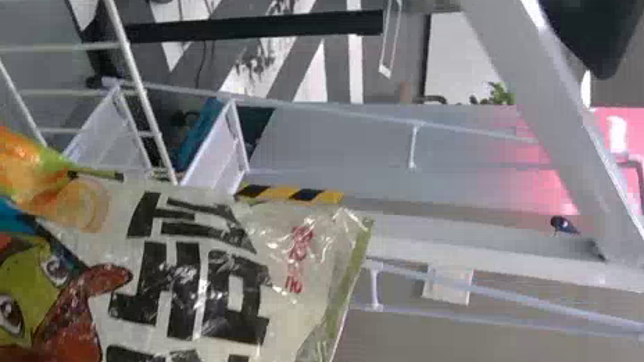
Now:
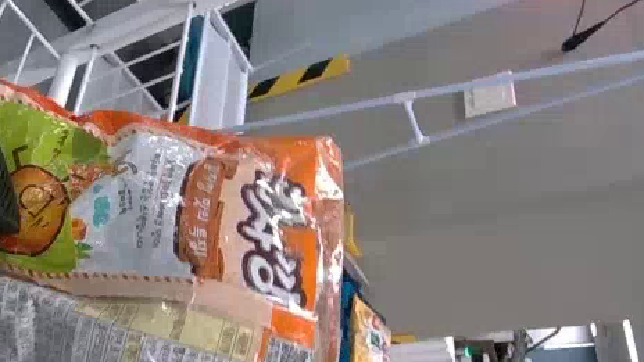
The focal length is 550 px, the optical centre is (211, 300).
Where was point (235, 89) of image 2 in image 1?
[227, 180]
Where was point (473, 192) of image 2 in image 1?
out of view
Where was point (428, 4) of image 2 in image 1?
[420, 181]
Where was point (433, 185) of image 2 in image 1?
[373, 349]
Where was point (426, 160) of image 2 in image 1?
[376, 325]
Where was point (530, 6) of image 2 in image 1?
[506, 220]
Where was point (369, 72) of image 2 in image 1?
hidden
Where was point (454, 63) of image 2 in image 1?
hidden
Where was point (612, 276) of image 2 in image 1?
out of view
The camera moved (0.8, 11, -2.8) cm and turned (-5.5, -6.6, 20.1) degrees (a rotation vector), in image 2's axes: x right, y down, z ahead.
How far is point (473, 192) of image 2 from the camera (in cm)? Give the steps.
In image 1: out of view, so can't triangulate
Estimated depth ≈ 135.0 cm
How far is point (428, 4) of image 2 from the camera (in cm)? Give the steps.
In image 1: (420, 181)
Lens distortion: small
Corrected for the turn = (420, 181) rotated by (5.5, 6.6, -20.1) degrees = (434, 36)
Shift in y = 36 − 4 = 32 px
Pixels from centre = 36 − 300 = -264 px
Depth = (focal length × move down − pixels from centre × move ahead) ÷ shift = (550 × 11 − (-264) × (-2.8)) ÷ 32 = (6050 − 739.2) ÷ 32 = 5310.8 ÷ 32 = 166.0 cm
